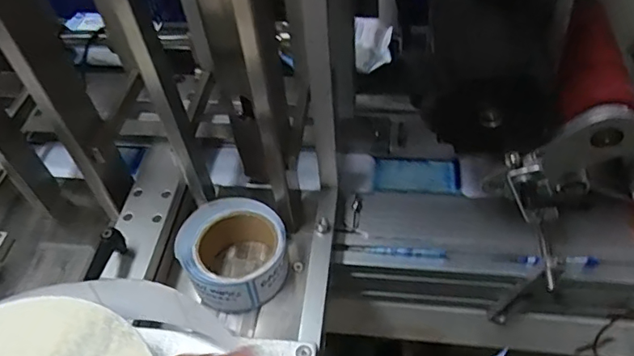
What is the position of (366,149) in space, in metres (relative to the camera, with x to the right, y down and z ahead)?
(0.062, -0.036, 0.643)

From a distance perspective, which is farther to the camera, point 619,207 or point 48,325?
point 619,207

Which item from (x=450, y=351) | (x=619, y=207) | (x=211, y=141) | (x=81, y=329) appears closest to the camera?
(x=81, y=329)

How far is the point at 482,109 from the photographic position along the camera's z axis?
41.0 cm

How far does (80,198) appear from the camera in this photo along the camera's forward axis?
0.646 m

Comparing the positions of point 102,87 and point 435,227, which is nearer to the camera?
point 435,227

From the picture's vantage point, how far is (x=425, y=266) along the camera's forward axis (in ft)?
1.781

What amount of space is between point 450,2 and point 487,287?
28.6 centimetres

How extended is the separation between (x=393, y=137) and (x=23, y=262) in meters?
0.450

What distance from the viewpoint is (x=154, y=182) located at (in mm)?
564

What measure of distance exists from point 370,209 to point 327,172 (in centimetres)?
7.1

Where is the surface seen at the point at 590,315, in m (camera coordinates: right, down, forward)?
(0.301, 0.152, 0.567)

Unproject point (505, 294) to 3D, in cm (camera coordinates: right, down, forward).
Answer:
(19.5, 12.1, 53.4)

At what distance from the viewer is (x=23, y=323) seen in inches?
16.11

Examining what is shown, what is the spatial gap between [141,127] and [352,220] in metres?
0.264

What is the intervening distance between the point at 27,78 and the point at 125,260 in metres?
0.187

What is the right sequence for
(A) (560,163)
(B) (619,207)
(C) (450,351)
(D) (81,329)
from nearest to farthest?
(D) (81,329) → (A) (560,163) → (B) (619,207) → (C) (450,351)

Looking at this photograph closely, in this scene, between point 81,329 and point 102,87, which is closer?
point 81,329

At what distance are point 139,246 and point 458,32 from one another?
14.12 inches

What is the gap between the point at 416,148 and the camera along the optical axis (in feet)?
2.103

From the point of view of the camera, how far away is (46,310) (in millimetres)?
413

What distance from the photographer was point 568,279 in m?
0.521

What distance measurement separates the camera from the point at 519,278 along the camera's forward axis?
0.515 metres
